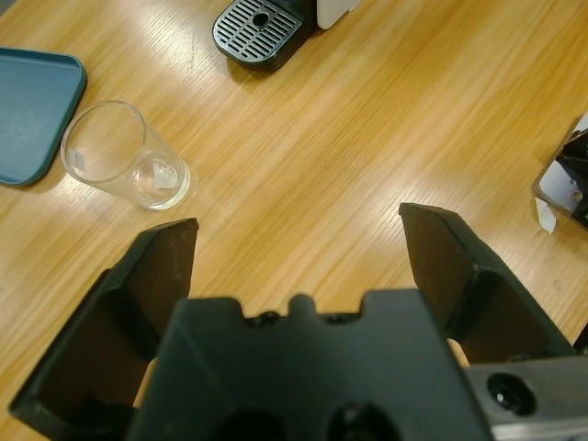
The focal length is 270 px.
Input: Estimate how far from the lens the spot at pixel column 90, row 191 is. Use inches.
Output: Roughly 11.8 in.
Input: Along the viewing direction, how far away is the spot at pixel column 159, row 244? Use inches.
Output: 3.7 in from the camera.
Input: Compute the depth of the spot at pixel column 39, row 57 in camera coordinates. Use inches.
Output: Maybe 13.0 in.
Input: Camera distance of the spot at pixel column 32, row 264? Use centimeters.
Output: 28.8 cm, roughly.
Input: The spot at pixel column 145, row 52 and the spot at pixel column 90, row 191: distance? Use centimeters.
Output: About 18.0 cm.
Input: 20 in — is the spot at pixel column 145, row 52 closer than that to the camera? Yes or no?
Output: yes
